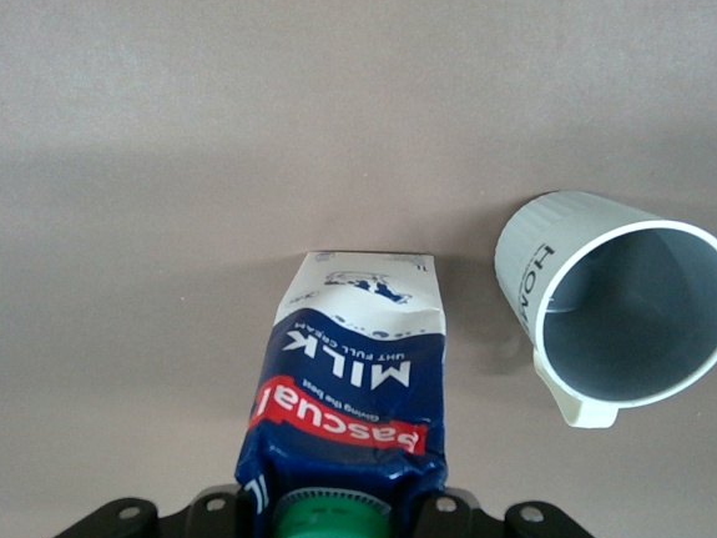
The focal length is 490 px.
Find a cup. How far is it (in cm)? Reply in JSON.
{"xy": [619, 308], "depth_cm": 26.4}
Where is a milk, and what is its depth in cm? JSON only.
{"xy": [351, 396], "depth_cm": 14.3}
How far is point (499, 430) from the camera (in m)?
0.325
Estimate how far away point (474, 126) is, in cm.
25.5
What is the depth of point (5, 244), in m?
0.288
